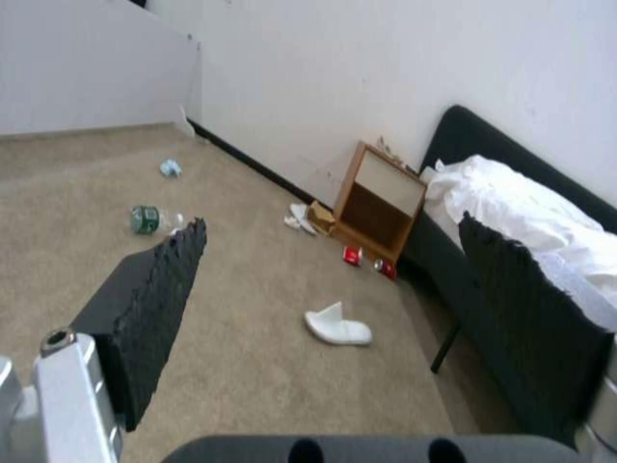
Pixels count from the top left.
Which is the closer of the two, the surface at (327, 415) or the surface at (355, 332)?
surface at (327, 415)
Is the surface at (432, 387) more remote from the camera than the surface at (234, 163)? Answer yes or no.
no
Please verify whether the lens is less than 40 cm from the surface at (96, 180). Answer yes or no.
no
